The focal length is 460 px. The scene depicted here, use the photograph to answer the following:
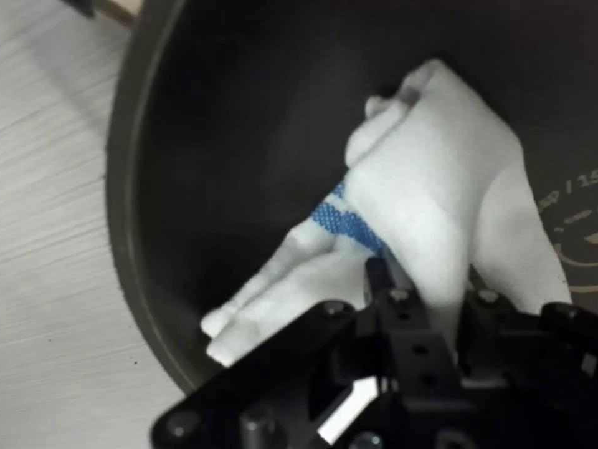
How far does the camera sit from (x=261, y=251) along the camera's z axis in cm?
19.1

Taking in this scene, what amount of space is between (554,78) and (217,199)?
0.375ft

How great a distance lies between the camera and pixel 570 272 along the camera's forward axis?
7.13 inches

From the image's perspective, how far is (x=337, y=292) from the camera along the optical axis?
175 millimetres

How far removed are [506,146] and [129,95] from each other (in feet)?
0.38

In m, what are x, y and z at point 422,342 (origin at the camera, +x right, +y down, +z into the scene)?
(0.027, 0.026, 0.099)

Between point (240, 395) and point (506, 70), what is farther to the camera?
point (506, 70)

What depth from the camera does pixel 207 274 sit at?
0.566ft

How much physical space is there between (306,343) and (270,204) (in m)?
0.08

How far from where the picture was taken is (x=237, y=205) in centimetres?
17.0

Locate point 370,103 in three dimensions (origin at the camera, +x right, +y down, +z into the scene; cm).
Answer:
(2.4, -4.1, 15.2)

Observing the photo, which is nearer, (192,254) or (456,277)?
(456,277)

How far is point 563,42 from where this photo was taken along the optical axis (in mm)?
127

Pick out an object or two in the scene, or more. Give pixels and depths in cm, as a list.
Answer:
- towel (429, 162): 14.0 cm

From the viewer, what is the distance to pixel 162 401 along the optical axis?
0.31m

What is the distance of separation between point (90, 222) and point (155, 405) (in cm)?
16.4

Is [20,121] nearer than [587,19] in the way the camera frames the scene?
No

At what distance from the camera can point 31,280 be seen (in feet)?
0.79
